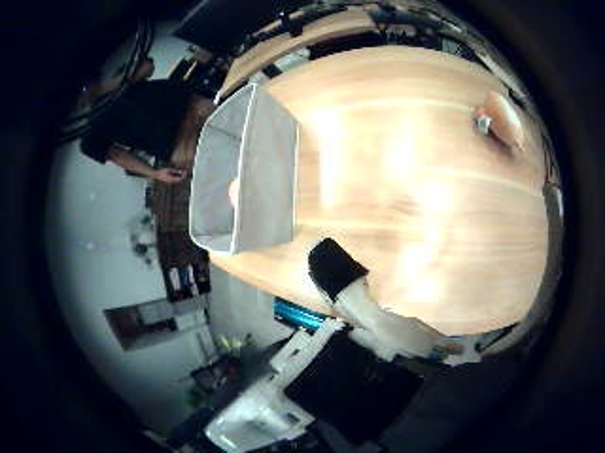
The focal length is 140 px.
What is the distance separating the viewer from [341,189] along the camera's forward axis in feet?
0.93

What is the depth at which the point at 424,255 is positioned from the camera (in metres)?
0.20

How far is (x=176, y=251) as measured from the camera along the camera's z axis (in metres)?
1.63

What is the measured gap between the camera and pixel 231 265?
1.579ft

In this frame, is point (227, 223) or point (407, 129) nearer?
point (407, 129)

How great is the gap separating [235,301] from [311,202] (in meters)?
2.09

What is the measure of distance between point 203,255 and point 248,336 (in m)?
1.46

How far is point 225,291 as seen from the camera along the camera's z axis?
6.163 ft

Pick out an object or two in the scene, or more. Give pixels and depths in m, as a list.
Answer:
- container [248,170]: 0.213 m

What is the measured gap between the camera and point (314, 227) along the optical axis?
1.028 feet

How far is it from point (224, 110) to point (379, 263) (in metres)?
0.50

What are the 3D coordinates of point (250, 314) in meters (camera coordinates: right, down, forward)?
(-0.680, 1.199, 1.601)

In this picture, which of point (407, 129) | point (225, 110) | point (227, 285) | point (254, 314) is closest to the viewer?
point (407, 129)

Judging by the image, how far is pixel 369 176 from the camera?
9.95 inches

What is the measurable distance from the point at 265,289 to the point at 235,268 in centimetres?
15.4

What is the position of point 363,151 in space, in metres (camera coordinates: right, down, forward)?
(0.124, -0.144, 0.255)

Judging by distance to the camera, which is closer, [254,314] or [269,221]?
[269,221]

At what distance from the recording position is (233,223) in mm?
421
